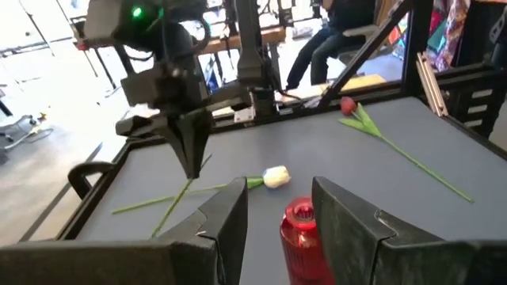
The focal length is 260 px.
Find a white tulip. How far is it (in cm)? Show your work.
Pixel: (276, 177)
Opposite edges: (263, 180), (288, 173)
Size in the image = √((288 - 263)² + (180 - 173)²) = 26 px
True size ≈ 4.5 cm
Depth = focal length × true size / size in the image = 260 × 4.5 / 26 = 45.0 cm
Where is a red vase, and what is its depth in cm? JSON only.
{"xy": [299, 229], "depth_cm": 22.2}
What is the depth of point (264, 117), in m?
0.649
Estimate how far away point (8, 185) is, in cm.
229.1
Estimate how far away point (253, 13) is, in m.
0.526
